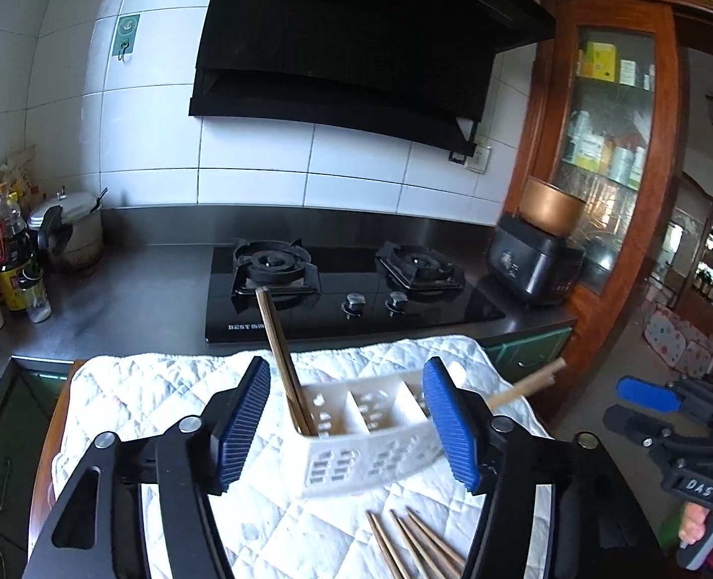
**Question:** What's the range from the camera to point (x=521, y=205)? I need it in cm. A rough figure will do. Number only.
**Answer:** 89

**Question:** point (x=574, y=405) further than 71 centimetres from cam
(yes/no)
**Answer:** yes

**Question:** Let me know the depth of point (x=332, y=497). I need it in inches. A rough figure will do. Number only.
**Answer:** 12

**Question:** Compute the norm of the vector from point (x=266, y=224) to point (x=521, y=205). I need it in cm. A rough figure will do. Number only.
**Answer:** 81

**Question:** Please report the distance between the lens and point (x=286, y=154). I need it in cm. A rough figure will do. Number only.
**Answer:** 83

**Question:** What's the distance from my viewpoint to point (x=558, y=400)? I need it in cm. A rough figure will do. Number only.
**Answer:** 97

